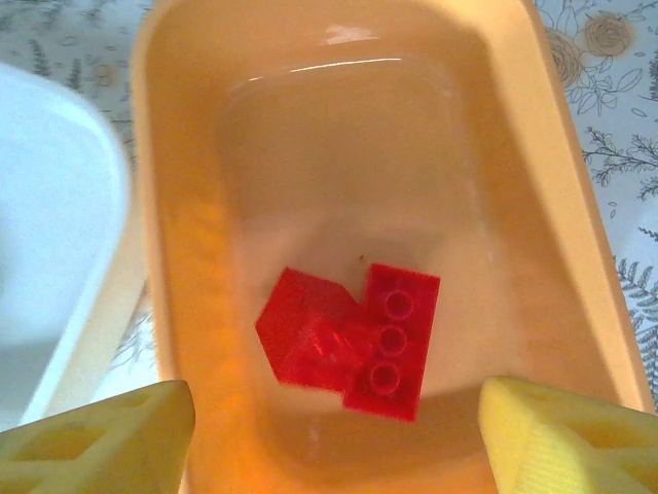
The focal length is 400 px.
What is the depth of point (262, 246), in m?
0.20
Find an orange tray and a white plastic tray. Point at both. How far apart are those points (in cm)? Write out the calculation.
Orange tray: pixel (325, 139), depth ≈ 21.4 cm
White plastic tray: pixel (65, 179), depth ≈ 20.6 cm
Difference across the image ≈ 13.6 cm
Depth difference = 21.4 - 20.6 = 0.8 cm
Distance = sqrt(difference across the image^2 + depth difference^2) = sqrt(13.6^2 + 0.8^2) = 13.6 cm
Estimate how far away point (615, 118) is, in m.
0.23
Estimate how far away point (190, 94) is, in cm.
18.5
